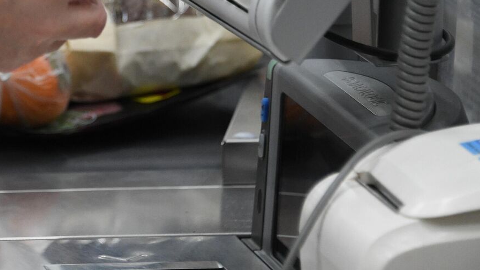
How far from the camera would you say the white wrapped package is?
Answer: Its depth is about 146 centimeters.
